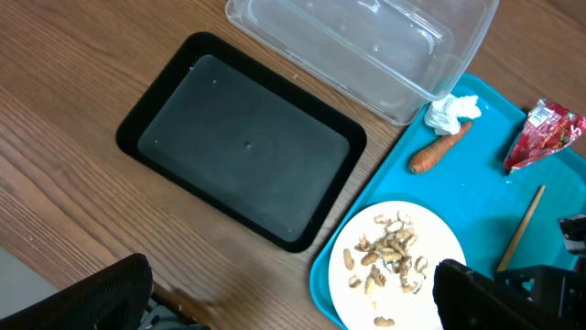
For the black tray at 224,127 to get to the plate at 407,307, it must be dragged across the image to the right.
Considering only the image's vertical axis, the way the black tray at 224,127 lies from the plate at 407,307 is up.
